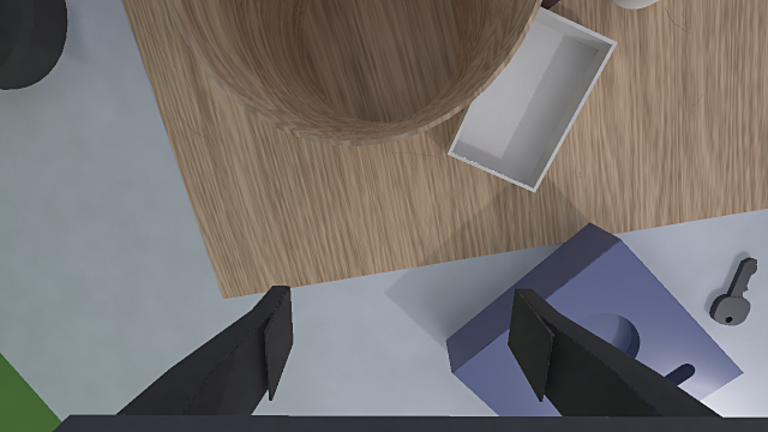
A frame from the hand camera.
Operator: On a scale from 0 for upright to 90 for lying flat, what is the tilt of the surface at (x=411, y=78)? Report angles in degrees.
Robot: 90 degrees
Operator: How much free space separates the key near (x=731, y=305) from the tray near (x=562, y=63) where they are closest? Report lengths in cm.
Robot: 13.0 cm
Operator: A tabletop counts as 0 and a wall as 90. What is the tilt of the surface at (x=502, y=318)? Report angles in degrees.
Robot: 90 degrees
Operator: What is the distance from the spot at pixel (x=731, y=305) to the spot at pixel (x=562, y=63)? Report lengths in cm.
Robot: 17.2 cm
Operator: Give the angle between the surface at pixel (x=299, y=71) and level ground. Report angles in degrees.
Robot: 86 degrees
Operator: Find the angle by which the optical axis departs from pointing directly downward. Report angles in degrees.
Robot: 15 degrees
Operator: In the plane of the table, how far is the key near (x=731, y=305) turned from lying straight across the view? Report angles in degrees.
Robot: 82 degrees
